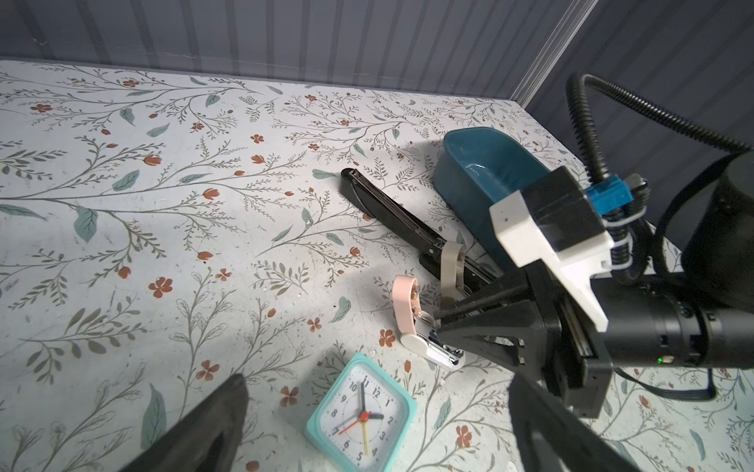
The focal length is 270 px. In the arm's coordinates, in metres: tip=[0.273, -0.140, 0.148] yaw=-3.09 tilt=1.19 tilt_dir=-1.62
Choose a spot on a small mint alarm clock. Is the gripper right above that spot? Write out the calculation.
Small mint alarm clock: at (361, 417)
Where the gripper would land: (331, 433)
Offset right in the picture: about 0.020 m
Offset up in the picture: about 0.009 m
Picture right, in the arm's axes = (cos(yaw), sin(yaw)) = (cos(-3.09), sin(-3.09)) = (-0.999, -0.052)
Picture up, in the arm's axes = (-sin(yaw), cos(yaw)) = (0.052, -0.999)
Move = offset right * picture right + offset up * picture up = 0.020 * (-0.999, -0.052) + 0.009 * (0.052, -0.999) = (-0.020, -0.010) m
Goal = tip + move = (0.273, -0.140) + (-0.020, -0.010) = (0.253, -0.150) m
Length of the move = sqrt((-0.020)^2 + (-0.010)^2) = 0.022 m
Lined up (within 0.02 m)? 0.022 >= 0.02, so no
